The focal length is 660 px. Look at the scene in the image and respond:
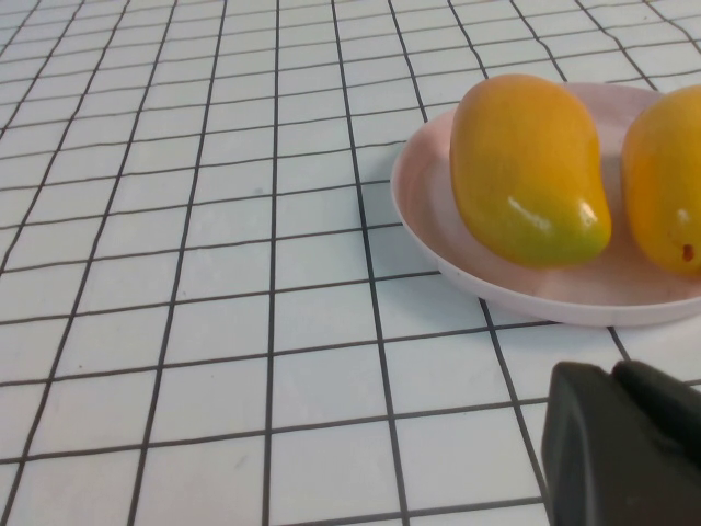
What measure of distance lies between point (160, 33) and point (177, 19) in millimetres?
31

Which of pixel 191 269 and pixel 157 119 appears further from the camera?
pixel 157 119

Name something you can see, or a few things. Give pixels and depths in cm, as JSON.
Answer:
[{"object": "pink plate", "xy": [438, 237], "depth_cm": 33.2}, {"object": "fruit", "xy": [528, 164], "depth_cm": 27.9}]

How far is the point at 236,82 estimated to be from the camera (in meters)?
0.49

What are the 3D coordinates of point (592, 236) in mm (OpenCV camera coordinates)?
(98, -17, 268)

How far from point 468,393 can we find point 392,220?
11.8 cm

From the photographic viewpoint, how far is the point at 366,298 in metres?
0.31

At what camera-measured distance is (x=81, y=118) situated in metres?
0.47

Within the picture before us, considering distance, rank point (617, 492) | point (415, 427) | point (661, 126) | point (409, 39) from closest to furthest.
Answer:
point (617, 492)
point (415, 427)
point (661, 126)
point (409, 39)

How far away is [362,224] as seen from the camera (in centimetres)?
35.2

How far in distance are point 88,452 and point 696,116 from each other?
0.29 metres

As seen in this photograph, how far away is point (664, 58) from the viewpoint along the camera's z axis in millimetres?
451

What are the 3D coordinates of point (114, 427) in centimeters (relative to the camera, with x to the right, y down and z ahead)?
(-9.4, 6.1, 27.0)

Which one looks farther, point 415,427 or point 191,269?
point 191,269

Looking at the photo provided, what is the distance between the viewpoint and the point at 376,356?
0.931ft

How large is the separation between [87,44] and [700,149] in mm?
489

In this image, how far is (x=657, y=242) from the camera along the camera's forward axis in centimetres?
27.2

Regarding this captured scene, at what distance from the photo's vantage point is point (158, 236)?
0.36 m
